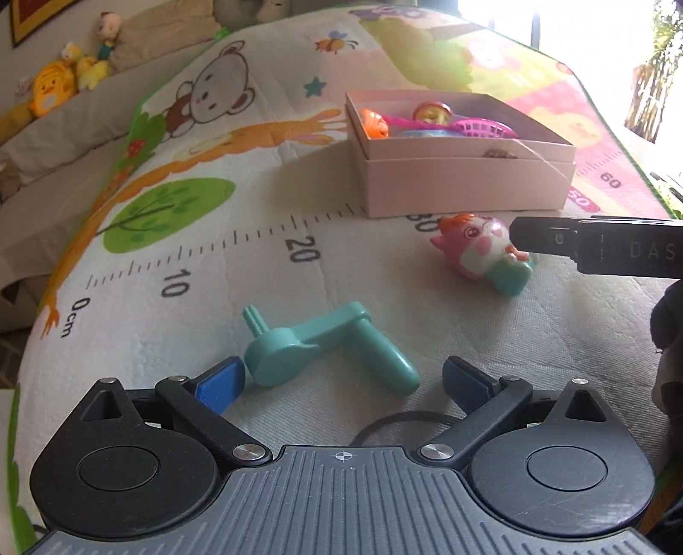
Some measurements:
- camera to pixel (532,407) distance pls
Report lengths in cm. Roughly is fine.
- Around 8 cm.
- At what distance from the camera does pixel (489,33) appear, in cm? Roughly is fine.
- Roughly 46 cm.
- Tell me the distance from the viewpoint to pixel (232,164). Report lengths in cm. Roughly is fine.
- I'd say 37 cm.
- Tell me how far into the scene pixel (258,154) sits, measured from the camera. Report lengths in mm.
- About 384 mm.
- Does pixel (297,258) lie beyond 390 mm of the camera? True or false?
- false
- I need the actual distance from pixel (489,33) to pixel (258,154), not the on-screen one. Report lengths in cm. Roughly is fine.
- Straight line: 55 cm.
